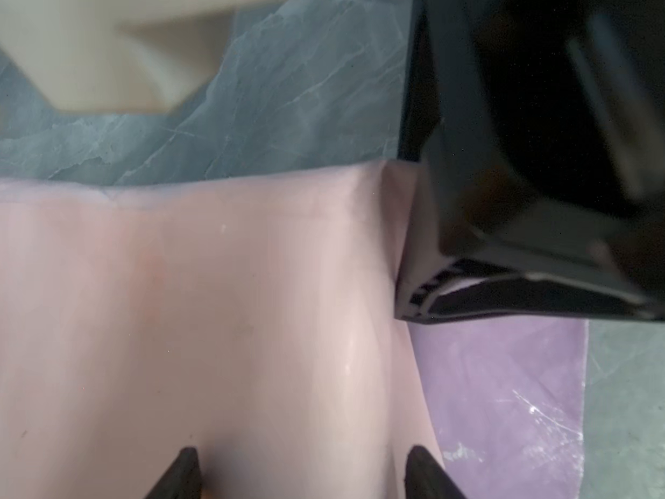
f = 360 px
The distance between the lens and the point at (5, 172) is 26.1 cm.
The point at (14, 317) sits 12.2 cm from the camera.
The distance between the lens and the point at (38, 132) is 25.3 cm.
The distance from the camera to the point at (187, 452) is 8.7 cm.
